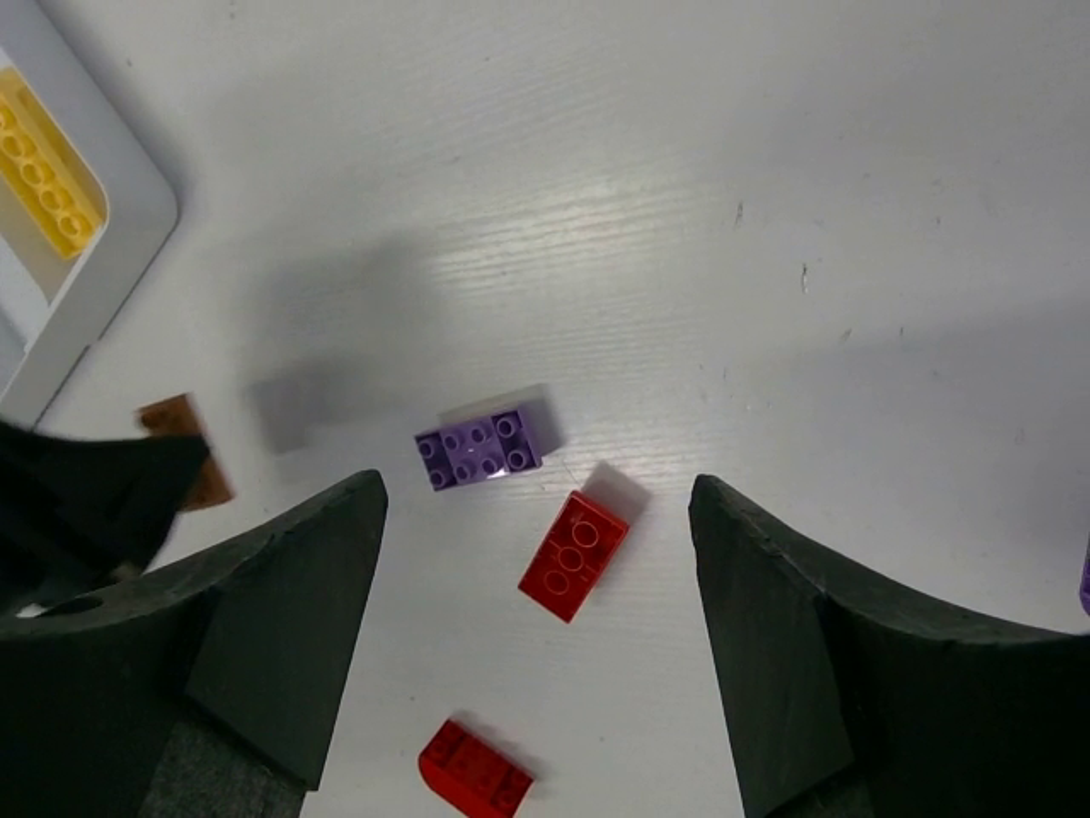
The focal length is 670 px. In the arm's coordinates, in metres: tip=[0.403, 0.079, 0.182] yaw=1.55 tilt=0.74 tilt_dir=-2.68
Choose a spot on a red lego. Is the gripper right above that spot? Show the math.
Red lego: at (585, 537)
Going straight down, the gripper lands at: (696, 369)
Gap right in the picture ≈ -0.045 m
Gap up in the picture ≈ -0.082 m
Picture right, in the arm's axes = (cos(yaw), sin(yaw)) = (cos(1.55), sin(1.55)) = (0.021, 1.000)
Picture up, in the arm's axes = (-sin(yaw), cos(yaw)) = (-1.000, 0.021)
Move = gap right × picture right + gap up × picture up = -0.045 × (0.021, 1.000) + (-0.082) × (-1.000, 0.021) = (0.081, -0.047) m
Target = tip + move = (0.403, 0.079) + (0.081, -0.047) = (0.484, 0.032) m
Length of the move = √(0.081² + (-0.047)²) = 0.094 m
Lined up (within 0.02 m)? 0.094 ≥ 0.02, so no
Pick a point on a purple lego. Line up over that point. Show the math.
Purple lego: at (489, 447)
Going straight down, the gripper lands at: (696, 369)
Gap right in the picture ≈ -0.095 m
Gap up in the picture ≈ -0.042 m
Picture right, in the arm's axes = (cos(yaw), sin(yaw)) = (cos(1.55), sin(1.55)) = (0.021, 1.000)
Picture up, in the arm's axes = (-sin(yaw), cos(yaw)) = (-1.000, 0.021)
Move = gap right × picture right + gap up × picture up = -0.095 × (0.021, 1.000) + (-0.042) × (-1.000, 0.021) = (0.040, -0.096) m
Target = tip + move = (0.403, 0.079) + (0.040, -0.096) = (0.443, -0.017) m
Length of the move = √(0.040² + (-0.096)²) = 0.104 m
Lined up already (within 0.02 m)? 0.104 ≥ 0.02, so no
